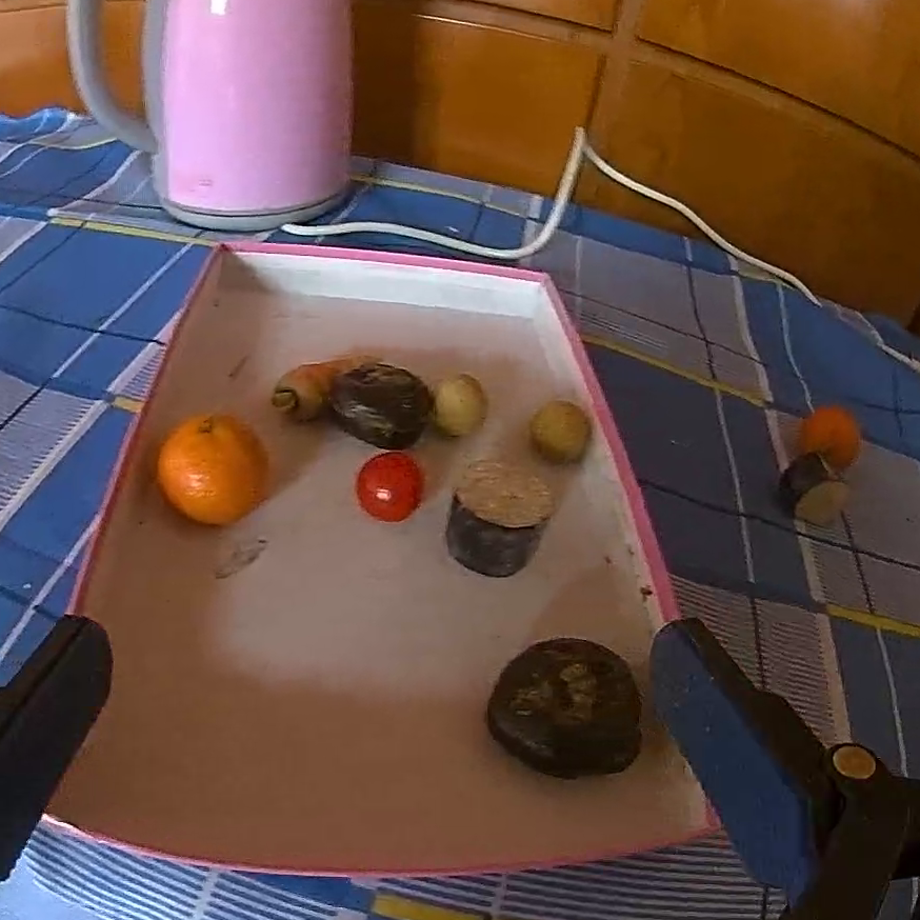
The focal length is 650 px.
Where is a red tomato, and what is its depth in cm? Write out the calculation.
Pixel: (393, 482)
Endpoints: (389, 452), (389, 521)
Span in pixels = 521 - 452 = 69 px
Actual span ≈ 2.5 cm
Depth = focal length × actual span / span in pixels = 650 × 2.5 / 69 = 23.6 cm
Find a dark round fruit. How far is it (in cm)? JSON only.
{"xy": [568, 700], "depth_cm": 16.1}
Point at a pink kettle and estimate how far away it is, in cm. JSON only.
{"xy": [240, 131], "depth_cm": 36.3}
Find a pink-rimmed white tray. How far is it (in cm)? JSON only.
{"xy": [311, 662], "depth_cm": 19.1}
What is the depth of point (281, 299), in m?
0.339
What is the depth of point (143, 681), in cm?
17.8
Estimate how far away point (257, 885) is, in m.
0.140
